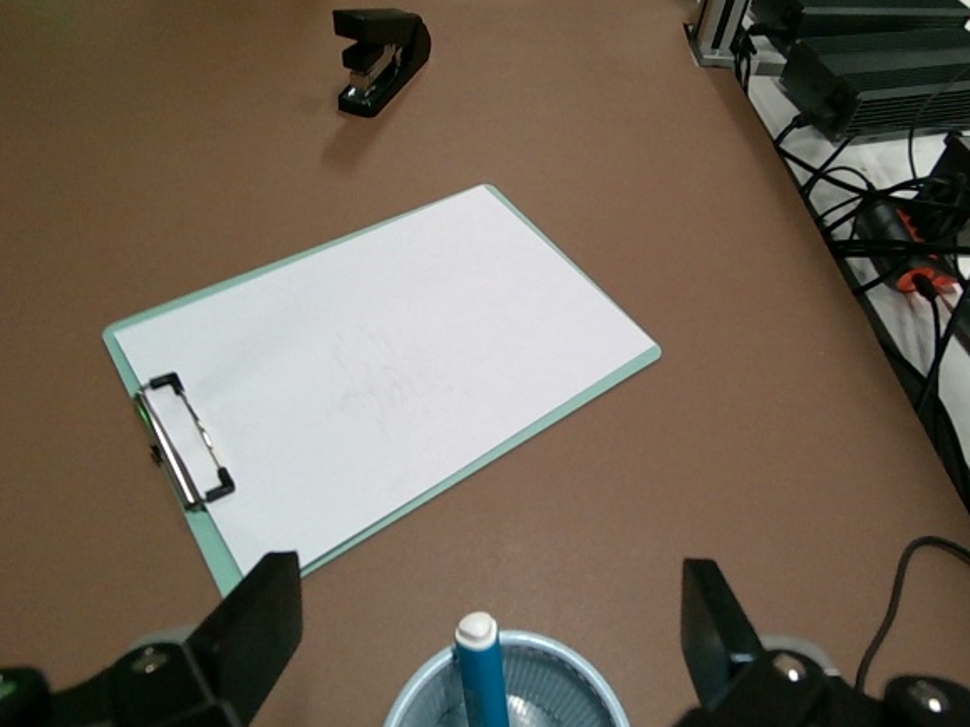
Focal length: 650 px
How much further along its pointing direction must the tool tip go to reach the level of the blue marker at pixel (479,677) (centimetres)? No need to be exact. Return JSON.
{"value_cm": 5}
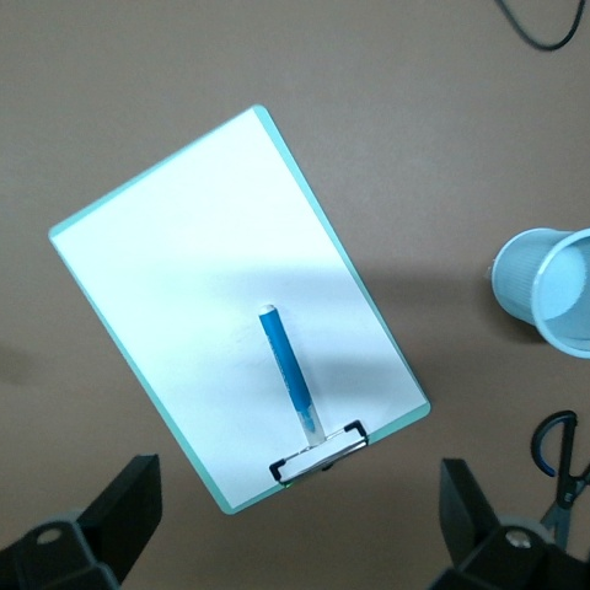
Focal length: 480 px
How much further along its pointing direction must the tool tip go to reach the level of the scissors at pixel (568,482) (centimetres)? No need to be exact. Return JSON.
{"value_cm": 26}
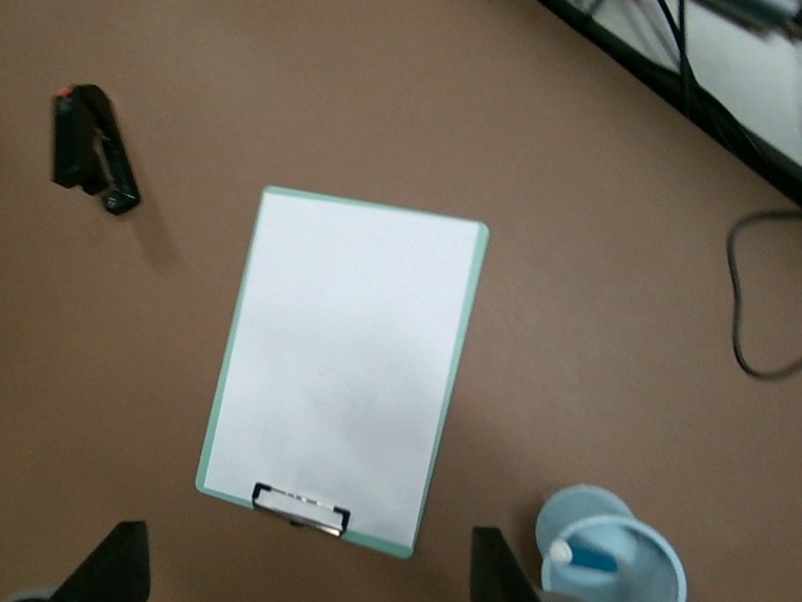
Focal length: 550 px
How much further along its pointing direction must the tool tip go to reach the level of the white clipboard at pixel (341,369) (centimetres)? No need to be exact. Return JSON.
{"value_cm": 35}
